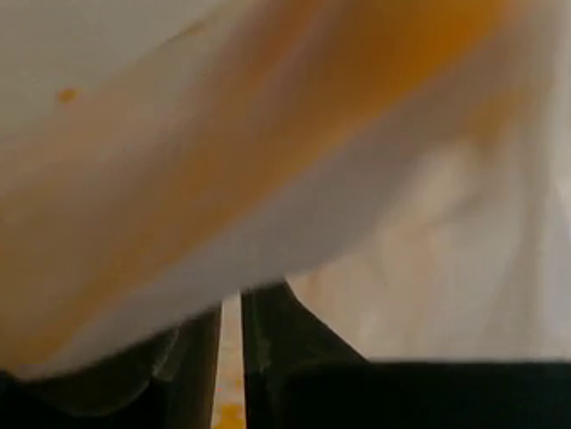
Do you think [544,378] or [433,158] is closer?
[544,378]

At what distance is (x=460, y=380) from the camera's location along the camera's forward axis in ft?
0.11

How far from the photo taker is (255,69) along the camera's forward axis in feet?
0.85

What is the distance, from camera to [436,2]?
0.29 meters

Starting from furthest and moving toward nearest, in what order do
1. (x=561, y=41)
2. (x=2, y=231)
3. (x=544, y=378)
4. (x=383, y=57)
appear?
(x=561, y=41) > (x=383, y=57) > (x=2, y=231) > (x=544, y=378)

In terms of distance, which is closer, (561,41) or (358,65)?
(358,65)

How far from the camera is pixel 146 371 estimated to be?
0.08 m

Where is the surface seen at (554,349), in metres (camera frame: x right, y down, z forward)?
(0.145, 0.073, 0.369)

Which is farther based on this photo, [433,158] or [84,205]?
[433,158]

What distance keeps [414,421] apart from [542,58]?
0.33 m

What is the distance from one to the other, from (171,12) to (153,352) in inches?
7.78

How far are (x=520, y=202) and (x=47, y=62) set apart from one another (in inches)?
9.45

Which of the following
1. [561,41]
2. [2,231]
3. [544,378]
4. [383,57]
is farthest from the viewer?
[561,41]

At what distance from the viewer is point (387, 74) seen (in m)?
0.28

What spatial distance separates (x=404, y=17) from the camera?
0.915 feet

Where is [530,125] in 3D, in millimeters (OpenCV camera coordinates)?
(123, -45, 339)

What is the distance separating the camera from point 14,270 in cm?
22.7

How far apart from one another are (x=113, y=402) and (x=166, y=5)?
21.7 cm

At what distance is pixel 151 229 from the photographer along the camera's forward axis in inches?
8.98

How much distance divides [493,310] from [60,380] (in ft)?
1.00

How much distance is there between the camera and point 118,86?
0.25 meters

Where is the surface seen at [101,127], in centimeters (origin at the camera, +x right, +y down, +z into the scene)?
(-6.9, -3.3, 24.7)
